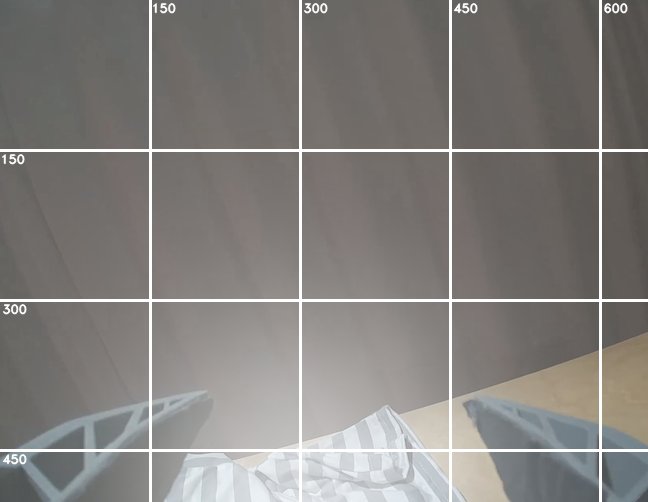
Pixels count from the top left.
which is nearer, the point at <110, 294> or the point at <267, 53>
The point at <267, 53>, it seems.
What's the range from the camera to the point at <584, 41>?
Roughly 76.1 cm.
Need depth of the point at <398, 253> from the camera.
The depth is 90.3 cm.
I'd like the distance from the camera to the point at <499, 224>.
Approximately 86.3 cm.
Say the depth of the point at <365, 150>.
Around 86.2 cm.
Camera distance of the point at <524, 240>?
86.5 cm from the camera.
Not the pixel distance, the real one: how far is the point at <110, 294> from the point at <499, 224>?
~98.8 cm
